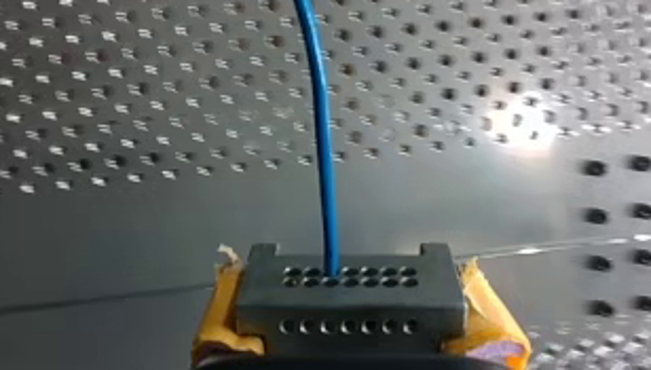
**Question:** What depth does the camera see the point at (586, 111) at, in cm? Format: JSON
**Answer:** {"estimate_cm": 39.0}

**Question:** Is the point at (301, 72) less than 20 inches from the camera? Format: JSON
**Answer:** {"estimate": true}

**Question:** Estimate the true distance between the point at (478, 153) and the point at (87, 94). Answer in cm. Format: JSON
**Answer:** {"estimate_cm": 23.2}

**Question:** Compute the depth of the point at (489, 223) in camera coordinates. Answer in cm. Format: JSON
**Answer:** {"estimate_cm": 39.4}

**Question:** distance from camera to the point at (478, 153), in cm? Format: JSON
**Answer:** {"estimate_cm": 38.8}

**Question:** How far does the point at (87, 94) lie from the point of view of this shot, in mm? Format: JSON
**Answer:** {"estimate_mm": 366}

